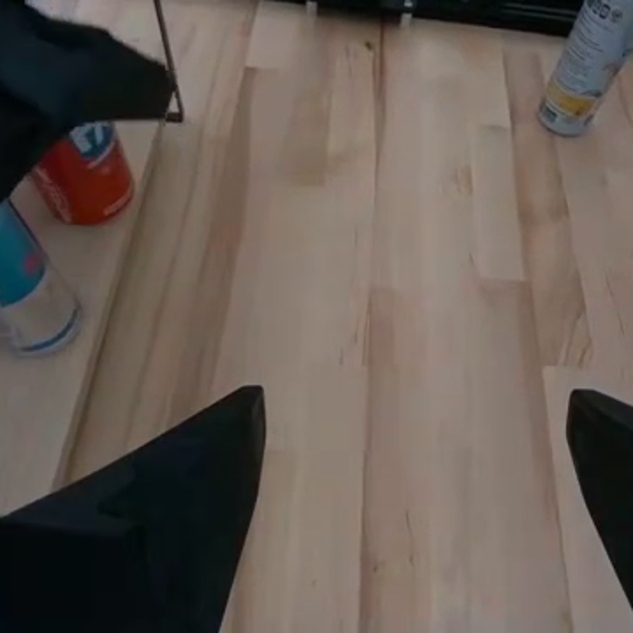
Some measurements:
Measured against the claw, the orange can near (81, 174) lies left.
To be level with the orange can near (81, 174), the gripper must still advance 29.4 centimeters.
